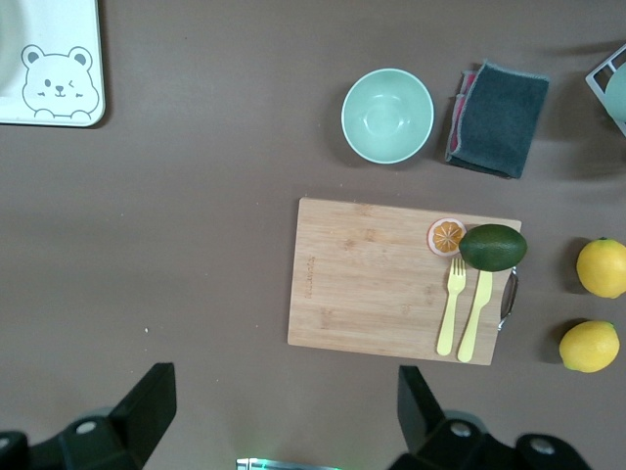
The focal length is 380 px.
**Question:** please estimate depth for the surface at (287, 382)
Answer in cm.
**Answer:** Approx. 64.2cm

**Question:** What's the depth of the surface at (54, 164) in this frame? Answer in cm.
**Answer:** Approx. 58.5cm

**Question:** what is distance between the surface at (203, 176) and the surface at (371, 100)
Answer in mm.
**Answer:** Approx. 271mm

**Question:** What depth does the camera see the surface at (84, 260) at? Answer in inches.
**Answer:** Approx. 24.2in

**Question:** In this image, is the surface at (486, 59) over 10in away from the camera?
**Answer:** Yes

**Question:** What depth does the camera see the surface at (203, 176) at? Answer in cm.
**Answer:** Approx. 57.7cm

